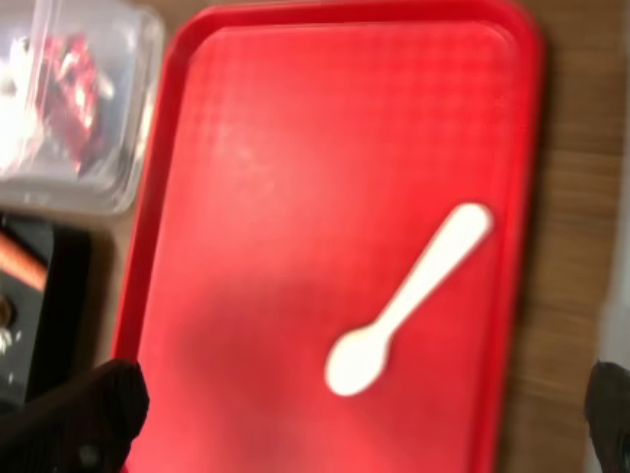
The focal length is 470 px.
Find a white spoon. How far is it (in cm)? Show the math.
Pixel: (356, 363)
Edges: (333, 389), (480, 204)
Span in the image = sqrt((480 - 333)**2 + (389 - 204)**2) = 236 px
True span ~ 16.0 cm
Depth = focal length * true span / span in the image = 470 * 16.0 / 236 = 31.9 cm
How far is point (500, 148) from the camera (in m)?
0.307
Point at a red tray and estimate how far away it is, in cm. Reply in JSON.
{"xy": [346, 122], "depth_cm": 34.8}
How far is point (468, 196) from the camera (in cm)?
31.1
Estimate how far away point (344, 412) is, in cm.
32.1
